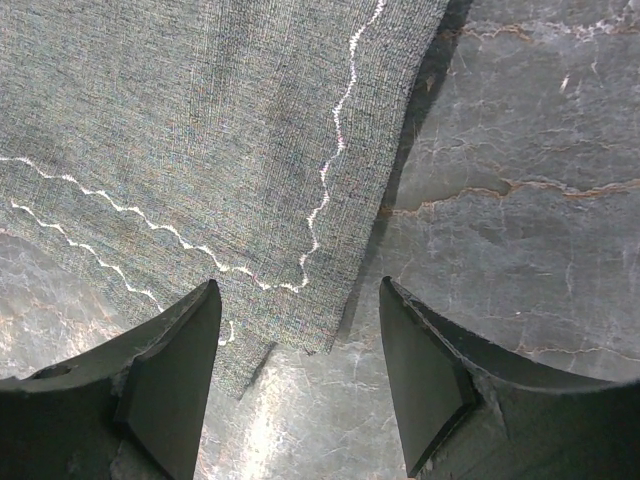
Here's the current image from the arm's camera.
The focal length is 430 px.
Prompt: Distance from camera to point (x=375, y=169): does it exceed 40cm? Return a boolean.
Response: false

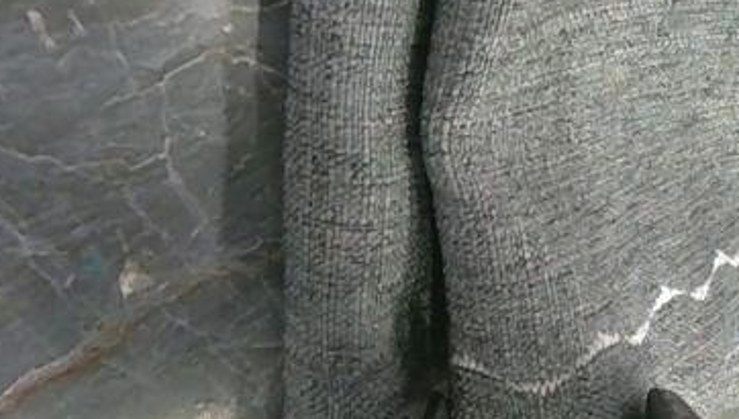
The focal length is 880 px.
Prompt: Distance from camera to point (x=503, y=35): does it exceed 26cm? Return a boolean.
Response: false

